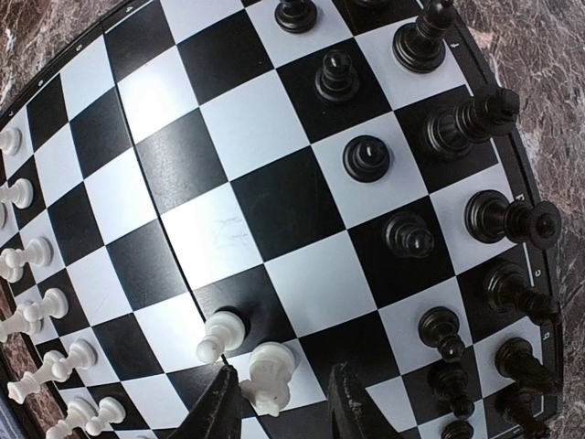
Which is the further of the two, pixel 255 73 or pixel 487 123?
pixel 255 73

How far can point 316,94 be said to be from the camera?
0.103 meters

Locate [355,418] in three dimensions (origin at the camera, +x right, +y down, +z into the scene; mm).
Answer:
(17, 48, 64)

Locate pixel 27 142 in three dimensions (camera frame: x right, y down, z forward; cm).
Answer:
(-13.8, -4.2, 12.6)

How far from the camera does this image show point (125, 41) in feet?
0.371

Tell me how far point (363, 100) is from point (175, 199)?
7.8 centimetres

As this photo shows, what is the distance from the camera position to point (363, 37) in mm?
99

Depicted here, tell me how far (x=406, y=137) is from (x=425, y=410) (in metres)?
0.111

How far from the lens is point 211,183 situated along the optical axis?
11.2cm

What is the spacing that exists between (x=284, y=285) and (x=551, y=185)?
0.129 m

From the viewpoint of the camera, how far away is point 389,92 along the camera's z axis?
0.326 feet

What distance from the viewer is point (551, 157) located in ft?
0.346

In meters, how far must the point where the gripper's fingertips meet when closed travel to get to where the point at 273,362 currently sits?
0.008

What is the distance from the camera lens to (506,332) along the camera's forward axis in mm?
99

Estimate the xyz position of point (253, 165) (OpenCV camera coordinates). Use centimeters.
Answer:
(-1.1, -1.9, 10.9)

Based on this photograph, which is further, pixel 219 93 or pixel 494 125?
pixel 219 93

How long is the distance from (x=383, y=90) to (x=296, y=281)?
7.4 cm

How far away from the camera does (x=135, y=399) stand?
0.128 meters

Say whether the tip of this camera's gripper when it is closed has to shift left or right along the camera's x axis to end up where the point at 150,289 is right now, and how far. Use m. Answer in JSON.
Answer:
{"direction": "left", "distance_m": 0.056}

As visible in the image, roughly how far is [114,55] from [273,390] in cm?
15.0

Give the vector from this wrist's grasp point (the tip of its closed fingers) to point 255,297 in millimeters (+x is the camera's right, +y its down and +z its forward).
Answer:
(-11, -23, 19)

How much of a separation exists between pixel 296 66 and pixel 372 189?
52 millimetres

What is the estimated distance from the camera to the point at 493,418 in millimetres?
103

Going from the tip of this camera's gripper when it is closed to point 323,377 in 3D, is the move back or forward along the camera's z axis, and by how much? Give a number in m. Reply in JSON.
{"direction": "forward", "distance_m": 0.019}
